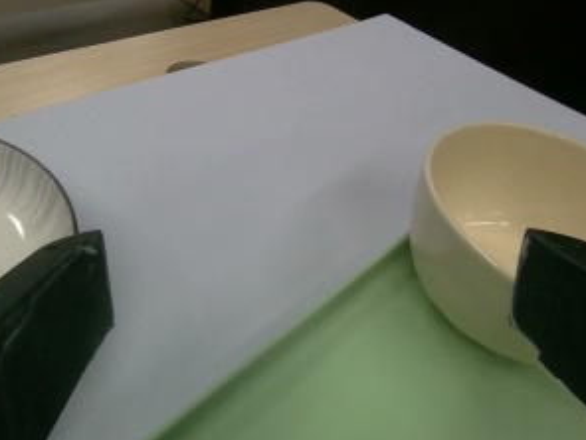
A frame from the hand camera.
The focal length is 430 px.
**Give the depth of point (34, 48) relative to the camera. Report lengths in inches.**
around 53.6 inches

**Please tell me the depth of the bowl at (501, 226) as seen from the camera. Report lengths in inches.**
around 9.6 inches

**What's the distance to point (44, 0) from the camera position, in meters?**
around 1.190 meters

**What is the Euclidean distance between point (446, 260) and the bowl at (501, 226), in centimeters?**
around 9.3 centimeters

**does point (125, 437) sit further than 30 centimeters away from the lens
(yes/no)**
no

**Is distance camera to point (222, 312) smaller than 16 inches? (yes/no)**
yes

